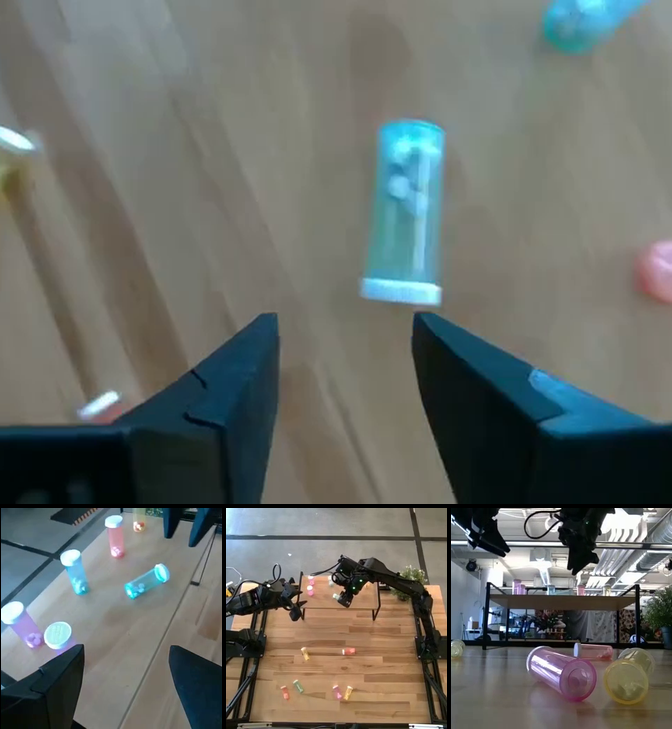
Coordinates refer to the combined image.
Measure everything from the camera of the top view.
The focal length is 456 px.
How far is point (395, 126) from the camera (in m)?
0.176
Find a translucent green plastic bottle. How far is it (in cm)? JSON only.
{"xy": [403, 210], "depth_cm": 17.4}
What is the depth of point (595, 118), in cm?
17.0
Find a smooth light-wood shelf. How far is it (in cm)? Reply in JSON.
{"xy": [203, 168], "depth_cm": 33.8}
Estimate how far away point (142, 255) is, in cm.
34.1
